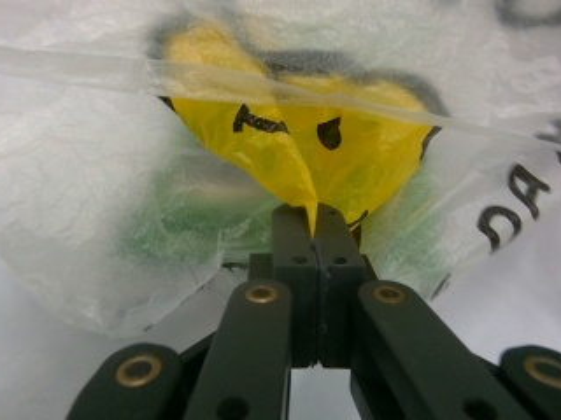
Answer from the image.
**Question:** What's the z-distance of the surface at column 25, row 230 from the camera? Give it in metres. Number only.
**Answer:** 0.117

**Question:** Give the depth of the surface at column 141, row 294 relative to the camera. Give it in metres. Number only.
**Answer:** 0.119

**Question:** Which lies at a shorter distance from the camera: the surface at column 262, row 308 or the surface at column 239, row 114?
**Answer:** surface at column 262, row 308

